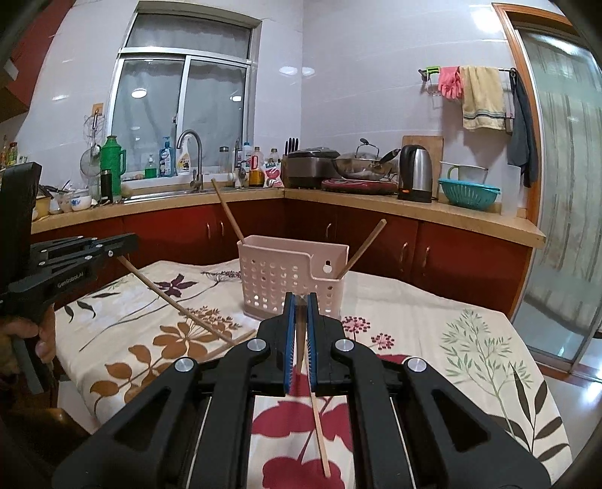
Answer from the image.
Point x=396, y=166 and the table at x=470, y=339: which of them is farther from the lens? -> point x=396, y=166
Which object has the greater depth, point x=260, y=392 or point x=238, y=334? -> point x=238, y=334
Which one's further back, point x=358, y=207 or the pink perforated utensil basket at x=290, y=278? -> point x=358, y=207
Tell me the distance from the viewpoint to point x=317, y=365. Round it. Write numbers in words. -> seven centimetres
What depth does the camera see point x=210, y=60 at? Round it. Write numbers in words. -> one hundred twenty-eight centimetres
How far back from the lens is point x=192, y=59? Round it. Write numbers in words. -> one hundred eighteen centimetres
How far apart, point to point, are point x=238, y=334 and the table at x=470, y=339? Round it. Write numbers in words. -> forty-three centimetres
